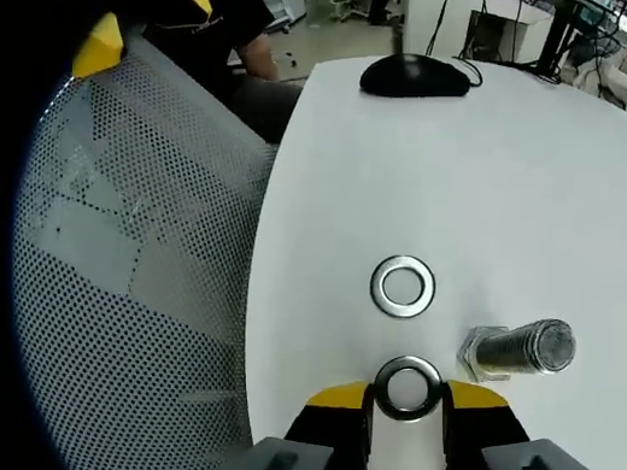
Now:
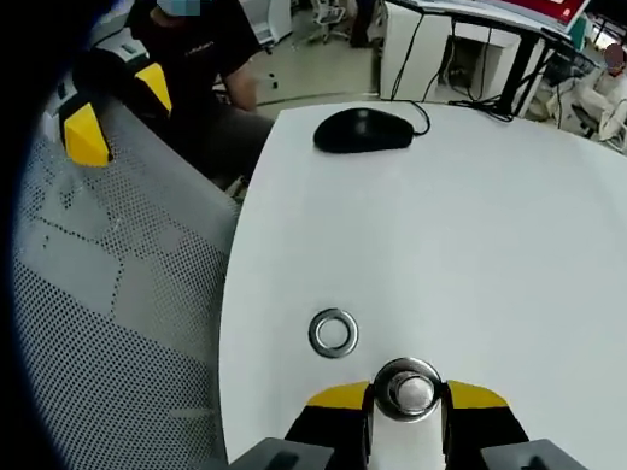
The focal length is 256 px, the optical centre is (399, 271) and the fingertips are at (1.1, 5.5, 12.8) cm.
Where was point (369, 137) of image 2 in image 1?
[421, 83]
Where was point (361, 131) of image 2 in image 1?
[413, 75]
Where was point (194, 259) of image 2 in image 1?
[219, 222]
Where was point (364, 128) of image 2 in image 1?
[417, 71]
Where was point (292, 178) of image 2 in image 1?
[337, 119]
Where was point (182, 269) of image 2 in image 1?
[207, 237]
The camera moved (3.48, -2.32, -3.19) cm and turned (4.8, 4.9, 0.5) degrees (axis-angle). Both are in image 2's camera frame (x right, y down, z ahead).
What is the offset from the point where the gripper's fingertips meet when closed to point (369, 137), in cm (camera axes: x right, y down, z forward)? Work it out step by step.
Match in image 1: (421, 83)
Lens distortion: too large to triangulate
Depth by eye ≈ 24.4 cm
Right of the camera ≈ -3.1 cm
Down from the camera ≈ -14.1 cm
From the fingertips = (right, down, depth) - fingertips = (-3.1, -14.1, 24.4) - (1.1, 5.5, 12.8) = (-4.2, -19.6, 11.6) cm
Is that point where the fingertips would close? no
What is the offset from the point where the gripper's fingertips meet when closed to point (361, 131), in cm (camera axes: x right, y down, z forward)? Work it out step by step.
Match in image 1: (413, 75)
Lens distortion: too large to triangulate
Depth by eye ≈ 24.1 cm
Right of the camera ≈ -4.0 cm
Down from the camera ≈ -14.8 cm
From the fingertips = (right, down, depth) - fingertips = (-4.0, -14.8, 24.1) - (1.1, 5.5, 12.8) = (-5.1, -20.3, 11.3) cm
Is that point where the fingertips would close? no
